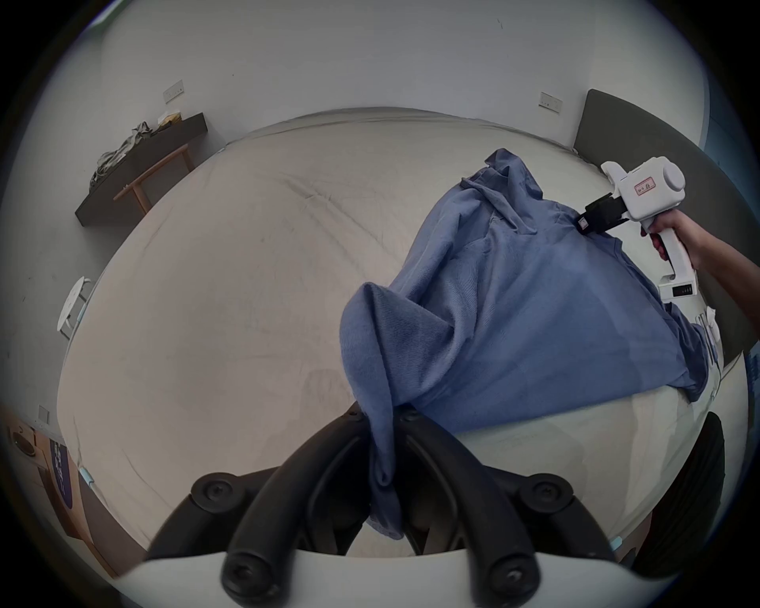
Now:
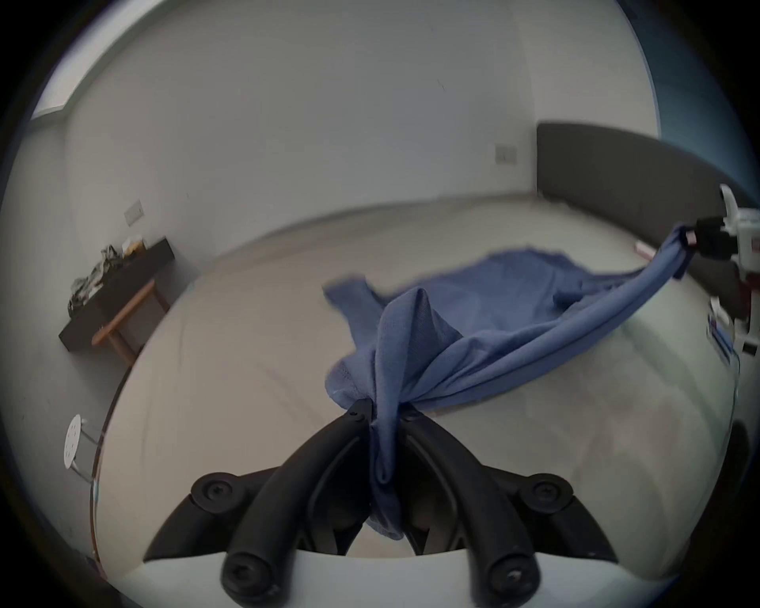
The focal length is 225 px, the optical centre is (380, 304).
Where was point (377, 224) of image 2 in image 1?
[410, 118]
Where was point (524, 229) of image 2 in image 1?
[543, 155]
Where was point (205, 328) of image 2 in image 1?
[235, 164]
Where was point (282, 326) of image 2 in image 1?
[309, 155]
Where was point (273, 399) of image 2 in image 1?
[290, 184]
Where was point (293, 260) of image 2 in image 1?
[326, 128]
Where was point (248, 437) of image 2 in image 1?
[259, 205]
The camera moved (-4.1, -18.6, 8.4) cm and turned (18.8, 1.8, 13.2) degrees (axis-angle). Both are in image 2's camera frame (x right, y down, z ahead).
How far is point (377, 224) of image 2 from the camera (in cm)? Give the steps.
Same point in image 1: (410, 118)
Lens distortion: too large to triangulate
Depth ≈ 81.7 cm
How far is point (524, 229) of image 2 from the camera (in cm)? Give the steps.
Same point in image 1: (543, 155)
Lens distortion: too large to triangulate
Depth ≈ 62.9 cm
